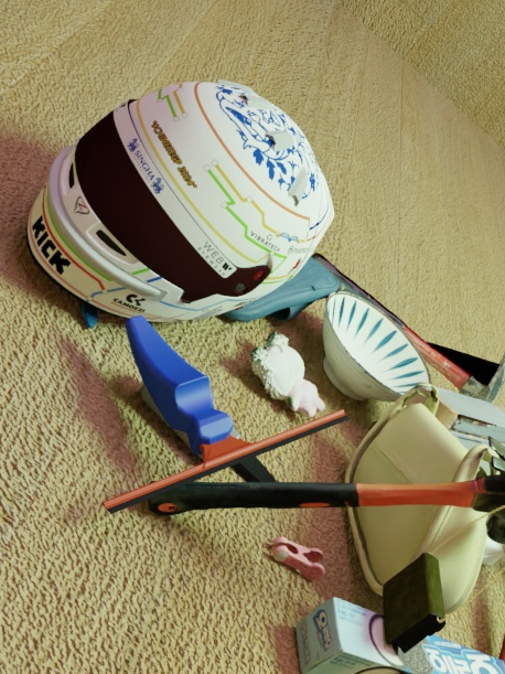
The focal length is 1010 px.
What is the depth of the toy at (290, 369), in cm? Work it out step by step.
Edge pixels: (267, 338), (318, 416)
Actual size ≈ 10.6 cm
Size in pixels = √((318 − 267)² + (416 − 338)²) = 93 px
Depth = focal length × actual size / size in pixels = 1010 × 10.6 / 93 = 115.1 cm
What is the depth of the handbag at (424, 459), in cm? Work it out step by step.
Edge pixels: (441, 421), (445, 611)
Actual size ≈ 19.6 cm
Size in pixels = √((445 − 441)² + (611 − 421)²) = 190 px
Depth = focal length × actual size / size in pixels = 1010 × 19.6 / 190 = 104.2 cm
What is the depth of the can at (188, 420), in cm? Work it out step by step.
Edge pixels: (161, 372), (213, 460)
Actual size ≈ 9.8 cm
Size in pixels = √((213 − 161)² + (460 − 372)²) = 102 px
Depth = focal length × actual size / size in pixels = 1010 × 9.8 / 102 = 97.0 cm
